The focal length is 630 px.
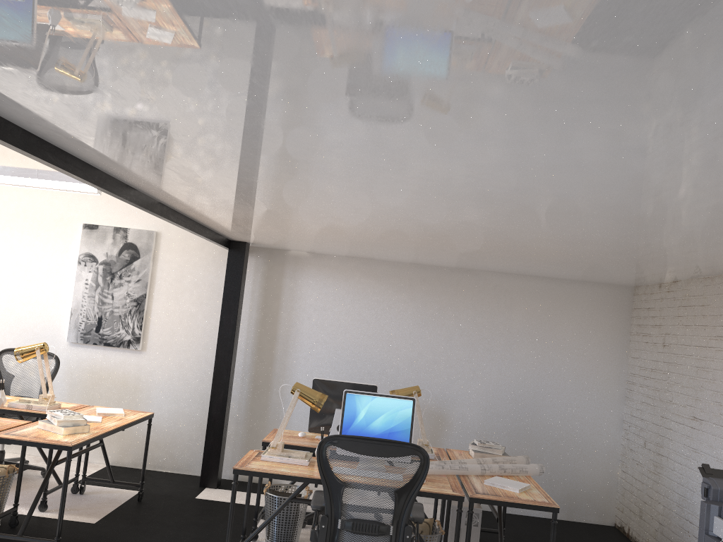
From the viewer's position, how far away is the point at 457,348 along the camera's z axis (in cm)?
608

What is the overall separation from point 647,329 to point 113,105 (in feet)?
16.6

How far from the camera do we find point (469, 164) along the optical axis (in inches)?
89.4

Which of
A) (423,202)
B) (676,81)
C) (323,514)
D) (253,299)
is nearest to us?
(676,81)

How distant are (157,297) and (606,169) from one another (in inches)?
197

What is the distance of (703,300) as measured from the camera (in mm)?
4711

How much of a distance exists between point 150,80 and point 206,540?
12.0 feet

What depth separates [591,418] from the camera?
5990 millimetres

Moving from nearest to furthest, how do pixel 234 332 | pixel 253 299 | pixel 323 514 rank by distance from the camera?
pixel 323 514
pixel 234 332
pixel 253 299

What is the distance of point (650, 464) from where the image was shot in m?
5.30

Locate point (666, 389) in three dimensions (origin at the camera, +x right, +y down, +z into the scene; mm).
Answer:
(2512, 899, 5151)

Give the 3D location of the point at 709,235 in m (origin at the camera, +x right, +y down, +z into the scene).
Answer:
(1.73, -0.22, 3.10)

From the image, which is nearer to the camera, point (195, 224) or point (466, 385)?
point (195, 224)

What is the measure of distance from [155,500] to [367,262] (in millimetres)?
2837

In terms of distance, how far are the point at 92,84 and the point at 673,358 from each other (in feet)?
15.8

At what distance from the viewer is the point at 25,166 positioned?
6345 millimetres

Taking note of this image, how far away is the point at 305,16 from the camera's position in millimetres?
1281

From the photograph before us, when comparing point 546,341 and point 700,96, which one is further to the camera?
point 546,341

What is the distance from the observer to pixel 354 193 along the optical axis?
9.96 ft

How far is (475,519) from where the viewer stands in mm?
4399

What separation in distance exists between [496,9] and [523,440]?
17.7ft

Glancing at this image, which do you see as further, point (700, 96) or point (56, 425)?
point (56, 425)

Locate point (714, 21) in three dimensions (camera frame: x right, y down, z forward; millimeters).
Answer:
(637, -467, 1129)
